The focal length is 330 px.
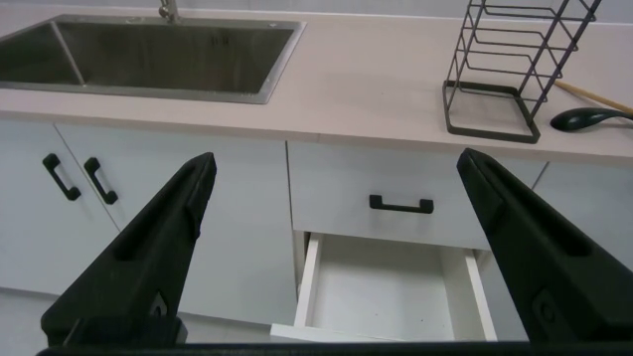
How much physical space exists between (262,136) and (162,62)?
23.15 inches

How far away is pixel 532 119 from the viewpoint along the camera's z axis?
17.64 inches

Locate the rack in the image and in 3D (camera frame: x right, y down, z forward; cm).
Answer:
(516, 59), at (40.9, -24.3, 66.5)

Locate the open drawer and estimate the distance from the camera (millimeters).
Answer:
(396, 296), 684 millimeters

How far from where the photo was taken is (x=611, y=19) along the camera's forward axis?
84.6 centimetres

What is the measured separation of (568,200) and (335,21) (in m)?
0.650

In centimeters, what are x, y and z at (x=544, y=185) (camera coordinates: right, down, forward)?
(33.2, 1.1, 47.1)

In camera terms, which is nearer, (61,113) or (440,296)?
(61,113)

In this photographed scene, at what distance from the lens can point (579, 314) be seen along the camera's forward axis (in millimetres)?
70

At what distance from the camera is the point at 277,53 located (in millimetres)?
803

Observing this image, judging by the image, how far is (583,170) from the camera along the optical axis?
445 millimetres

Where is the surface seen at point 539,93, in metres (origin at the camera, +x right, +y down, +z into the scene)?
(0.372, -0.140, 0.542)

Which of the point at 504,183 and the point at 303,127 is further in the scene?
the point at 303,127

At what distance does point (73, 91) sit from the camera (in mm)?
530

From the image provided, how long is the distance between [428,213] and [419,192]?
36 mm

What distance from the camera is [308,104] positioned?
0.495m

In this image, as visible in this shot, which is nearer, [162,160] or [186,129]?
[186,129]

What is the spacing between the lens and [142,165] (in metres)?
0.538

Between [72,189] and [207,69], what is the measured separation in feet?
1.433
